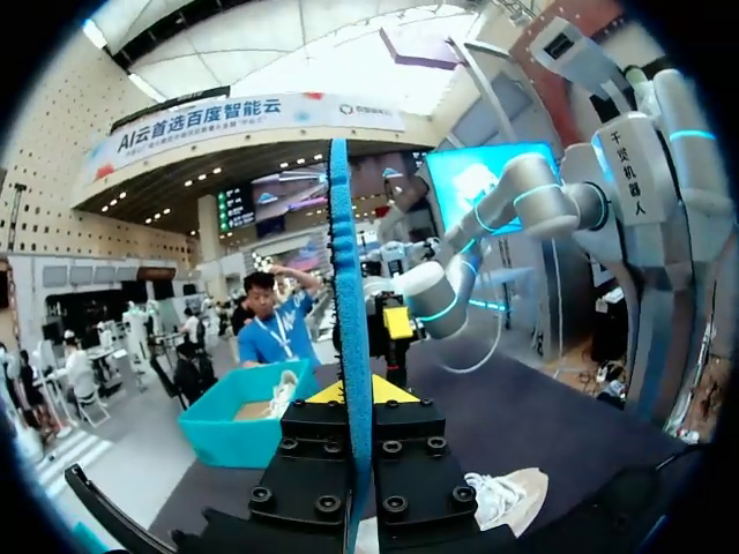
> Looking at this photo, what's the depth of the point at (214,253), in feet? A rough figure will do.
about 21 feet
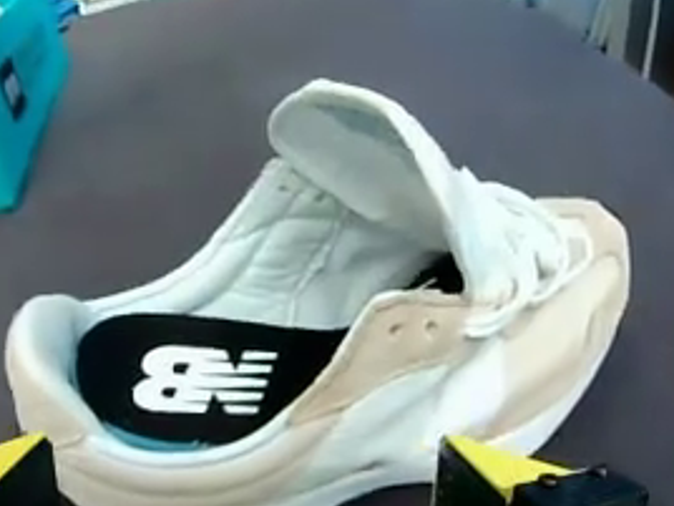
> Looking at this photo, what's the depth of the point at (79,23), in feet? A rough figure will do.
about 3 feet
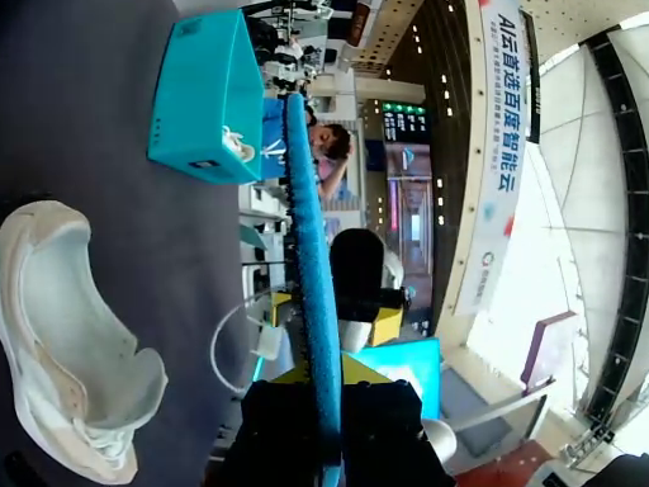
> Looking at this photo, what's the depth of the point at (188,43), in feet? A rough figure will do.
about 1 foot
